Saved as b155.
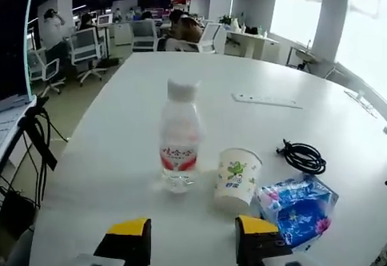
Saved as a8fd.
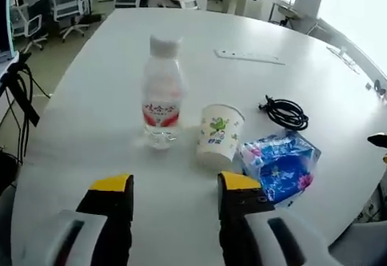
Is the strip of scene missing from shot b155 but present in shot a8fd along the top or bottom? Bottom
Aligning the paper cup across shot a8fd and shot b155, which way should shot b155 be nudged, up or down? Up
